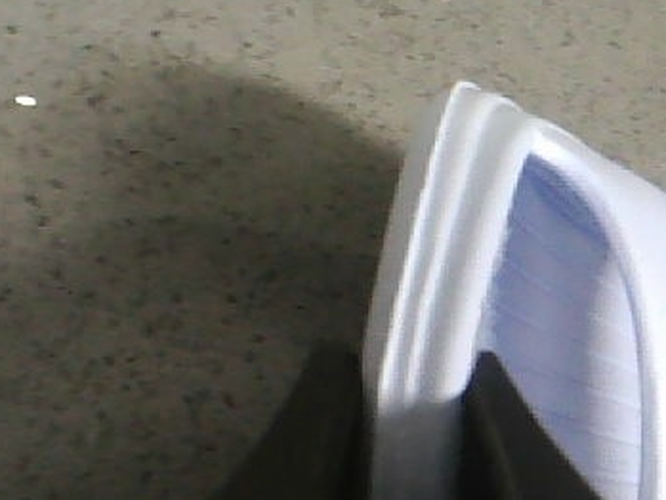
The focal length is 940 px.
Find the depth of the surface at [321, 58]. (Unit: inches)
9.5 inches
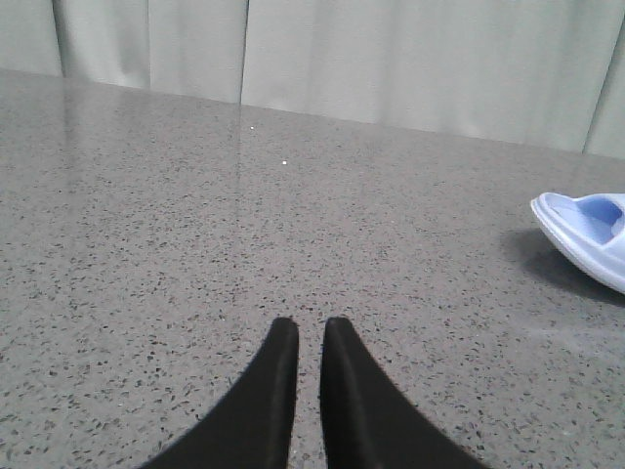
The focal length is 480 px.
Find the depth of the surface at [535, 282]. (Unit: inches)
12.2 inches
